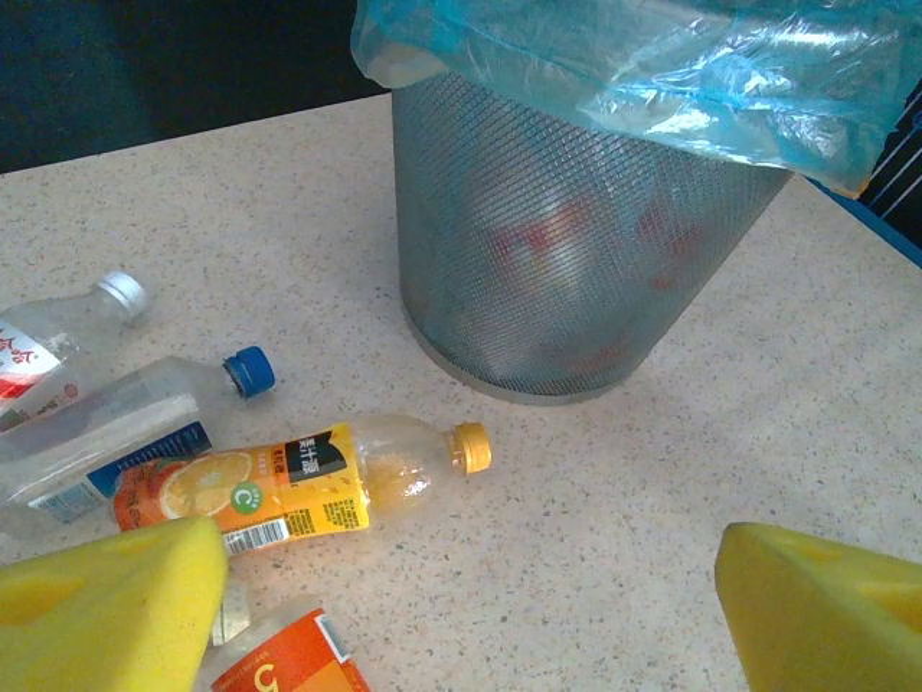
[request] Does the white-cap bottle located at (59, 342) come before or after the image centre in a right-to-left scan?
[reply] after
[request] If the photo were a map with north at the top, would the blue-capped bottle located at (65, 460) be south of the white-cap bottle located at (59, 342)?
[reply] yes
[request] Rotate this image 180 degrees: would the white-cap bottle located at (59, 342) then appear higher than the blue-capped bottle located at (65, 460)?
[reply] no
